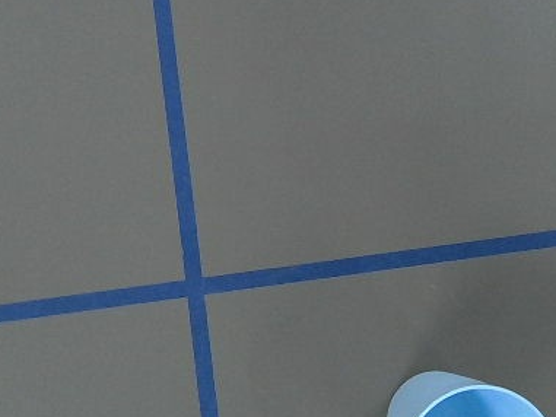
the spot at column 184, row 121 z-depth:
403mm
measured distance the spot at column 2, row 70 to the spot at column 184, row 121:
110mm
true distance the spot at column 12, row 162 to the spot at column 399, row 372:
259mm
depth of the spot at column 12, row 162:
398mm
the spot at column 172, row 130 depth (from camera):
402mm
